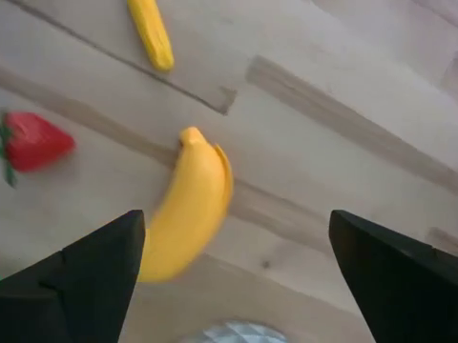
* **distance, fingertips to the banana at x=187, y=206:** 7 cm
